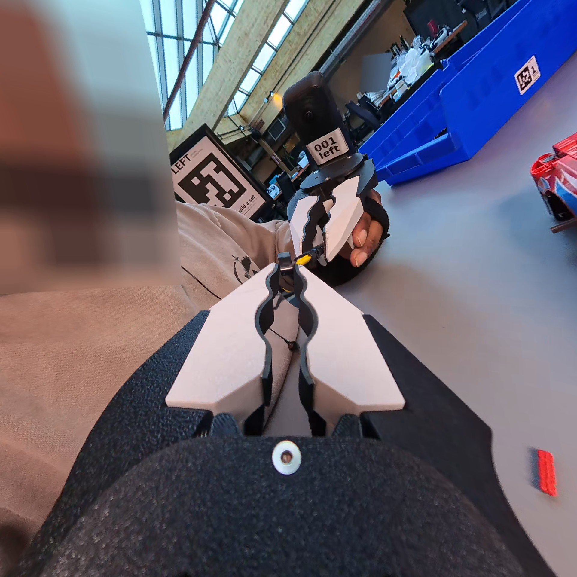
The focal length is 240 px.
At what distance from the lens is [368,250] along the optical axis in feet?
0.719

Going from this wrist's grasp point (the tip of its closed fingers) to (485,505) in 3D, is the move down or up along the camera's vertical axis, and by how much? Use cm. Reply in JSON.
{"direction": "down", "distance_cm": 5.6}

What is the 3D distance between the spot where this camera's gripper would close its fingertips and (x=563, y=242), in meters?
0.189

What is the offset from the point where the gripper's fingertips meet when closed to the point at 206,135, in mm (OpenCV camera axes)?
(-252, -455, 587)

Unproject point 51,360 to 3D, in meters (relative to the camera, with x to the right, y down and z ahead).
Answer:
(-0.200, 0.060, 0.204)

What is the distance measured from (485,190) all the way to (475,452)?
317mm

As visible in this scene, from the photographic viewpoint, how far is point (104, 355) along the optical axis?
0.223 meters

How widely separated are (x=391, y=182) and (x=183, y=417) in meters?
0.552

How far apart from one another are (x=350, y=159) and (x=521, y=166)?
0.181 meters

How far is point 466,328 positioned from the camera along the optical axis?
171mm

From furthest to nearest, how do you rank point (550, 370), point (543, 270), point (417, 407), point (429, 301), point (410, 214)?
point (410, 214)
point (429, 301)
point (543, 270)
point (550, 370)
point (417, 407)

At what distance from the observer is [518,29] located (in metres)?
0.315

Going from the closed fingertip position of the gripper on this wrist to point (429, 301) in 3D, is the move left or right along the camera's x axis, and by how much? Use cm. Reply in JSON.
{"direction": "right", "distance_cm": 12.4}

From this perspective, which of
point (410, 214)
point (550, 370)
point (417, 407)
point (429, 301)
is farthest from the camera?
point (410, 214)

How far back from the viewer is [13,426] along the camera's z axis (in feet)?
0.579

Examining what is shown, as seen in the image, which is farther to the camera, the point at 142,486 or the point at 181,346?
the point at 181,346

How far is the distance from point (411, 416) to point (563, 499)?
9.5 cm

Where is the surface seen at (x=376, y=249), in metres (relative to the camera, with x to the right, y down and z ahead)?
(0.127, -0.056, 0.350)

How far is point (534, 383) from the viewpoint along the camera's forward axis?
0.407ft

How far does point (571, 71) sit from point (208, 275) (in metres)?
0.556

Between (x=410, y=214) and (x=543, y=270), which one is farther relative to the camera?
(x=410, y=214)

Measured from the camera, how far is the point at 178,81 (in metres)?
4.442

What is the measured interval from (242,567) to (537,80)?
0.583 m

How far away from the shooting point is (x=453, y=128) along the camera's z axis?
0.324 m

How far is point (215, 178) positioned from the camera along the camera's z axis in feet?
2.496

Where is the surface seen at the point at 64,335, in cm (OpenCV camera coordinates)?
(-20.0, 4.2, 21.6)
